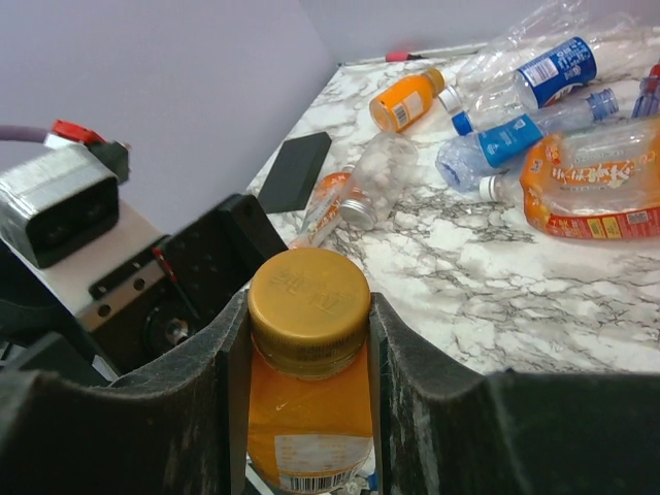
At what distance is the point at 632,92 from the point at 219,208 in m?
0.51

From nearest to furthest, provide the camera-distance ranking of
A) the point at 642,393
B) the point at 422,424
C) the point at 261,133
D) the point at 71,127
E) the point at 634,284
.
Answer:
1. the point at 642,393
2. the point at 422,424
3. the point at 71,127
4. the point at 634,284
5. the point at 261,133

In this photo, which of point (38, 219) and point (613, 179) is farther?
point (613, 179)

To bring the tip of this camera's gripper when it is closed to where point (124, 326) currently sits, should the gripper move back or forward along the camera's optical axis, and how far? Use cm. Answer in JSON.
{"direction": "forward", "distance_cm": 4.3}

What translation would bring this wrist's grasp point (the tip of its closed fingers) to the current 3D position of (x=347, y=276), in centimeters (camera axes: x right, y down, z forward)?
(1.0, -1.1, -1.7)

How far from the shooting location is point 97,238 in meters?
0.19

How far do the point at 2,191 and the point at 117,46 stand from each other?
612mm

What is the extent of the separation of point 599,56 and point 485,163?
0.652 ft

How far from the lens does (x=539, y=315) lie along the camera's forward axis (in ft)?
1.27

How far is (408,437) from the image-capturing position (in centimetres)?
8.0

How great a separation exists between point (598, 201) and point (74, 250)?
412mm

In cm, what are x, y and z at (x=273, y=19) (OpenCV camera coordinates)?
(-12.0, -46.5, 80.6)

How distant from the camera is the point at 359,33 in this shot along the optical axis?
0.82 metres

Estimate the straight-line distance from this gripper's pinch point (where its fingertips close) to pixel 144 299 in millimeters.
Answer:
100

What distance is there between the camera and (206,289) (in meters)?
0.22

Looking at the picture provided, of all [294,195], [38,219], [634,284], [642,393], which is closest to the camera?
[642,393]

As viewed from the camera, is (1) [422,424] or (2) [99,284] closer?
(1) [422,424]

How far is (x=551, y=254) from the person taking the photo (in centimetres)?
41.3

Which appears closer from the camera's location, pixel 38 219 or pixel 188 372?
pixel 188 372

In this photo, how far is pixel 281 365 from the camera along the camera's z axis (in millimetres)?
126

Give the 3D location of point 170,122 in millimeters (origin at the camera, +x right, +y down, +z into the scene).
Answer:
(-290, -229, 718)

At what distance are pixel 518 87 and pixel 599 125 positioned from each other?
0.363 ft

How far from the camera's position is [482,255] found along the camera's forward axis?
1.489 ft

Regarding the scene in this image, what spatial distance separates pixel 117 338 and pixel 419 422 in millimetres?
168

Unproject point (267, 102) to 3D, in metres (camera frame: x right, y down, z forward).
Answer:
(-0.137, -0.308, 0.841)

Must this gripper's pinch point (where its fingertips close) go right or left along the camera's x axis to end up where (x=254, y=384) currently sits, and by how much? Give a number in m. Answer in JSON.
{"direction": "left", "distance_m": 0.020}

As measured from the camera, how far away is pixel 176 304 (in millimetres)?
211
